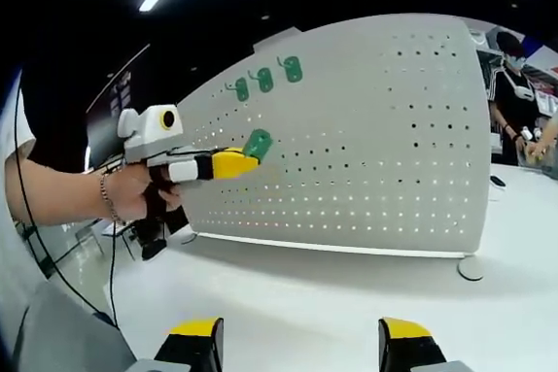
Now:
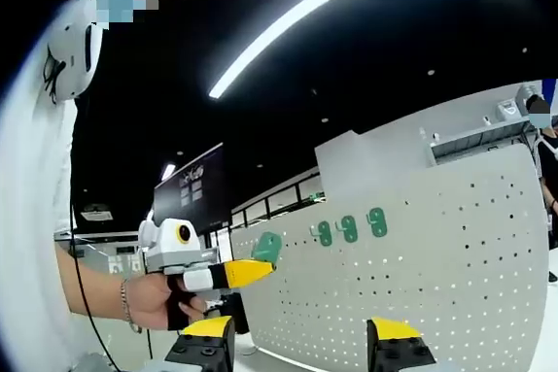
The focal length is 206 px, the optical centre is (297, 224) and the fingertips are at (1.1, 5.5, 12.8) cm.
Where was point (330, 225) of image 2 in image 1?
[246, 80]
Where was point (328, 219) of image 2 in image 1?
[244, 75]
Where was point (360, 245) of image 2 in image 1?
[275, 94]
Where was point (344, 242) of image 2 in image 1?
[260, 93]
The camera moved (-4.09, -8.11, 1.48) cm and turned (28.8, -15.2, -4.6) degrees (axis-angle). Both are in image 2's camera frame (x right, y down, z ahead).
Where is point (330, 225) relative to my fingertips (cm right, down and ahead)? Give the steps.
Same point in image 1: (246, 80)
Lens distortion: too large to triangulate
Estimated depth ~ 36.2 cm
Right of the camera = (x - centre x) * depth / focal length = (330 - 297) * 36.2 / 206 = 5.8 cm
Down from the camera = (y - centre y) * depth / focal length = (225 - 224) * 36.2 / 206 = 0.2 cm
From the fingertips = (right, down, depth) - fingertips = (5.8, 0.2, 36.2) - (1.1, 5.5, 12.8) = (4.7, -5.3, 23.4) cm
Would the fingertips close on that exact spot? no
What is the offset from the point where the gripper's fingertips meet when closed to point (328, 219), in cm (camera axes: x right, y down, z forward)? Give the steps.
Same point in image 1: (244, 75)
Lens distortion: too large to triangulate
Estimated depth ~ 36.3 cm
Right of the camera ~ 5.3 cm
Down from the camera ~ -0.8 cm
From the fingertips = (right, down, depth) - fingertips = (5.3, -0.8, 36.3) - (1.1, 5.5, 12.8) = (4.2, -6.3, 23.5) cm
Would the fingertips close on that exact spot? no
